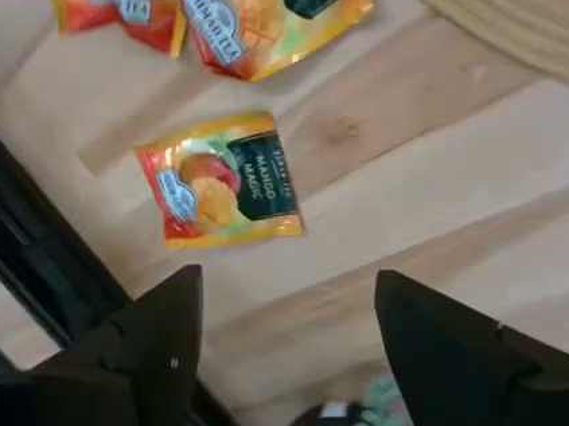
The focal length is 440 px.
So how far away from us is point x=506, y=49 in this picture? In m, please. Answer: 0.16 m
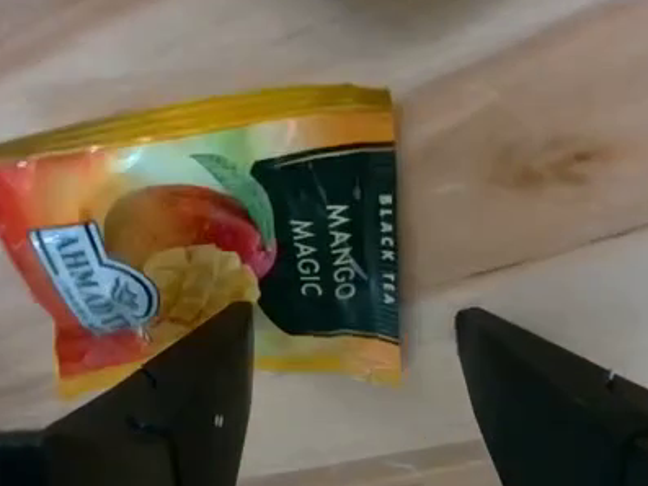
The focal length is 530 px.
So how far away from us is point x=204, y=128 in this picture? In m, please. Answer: 0.09 m
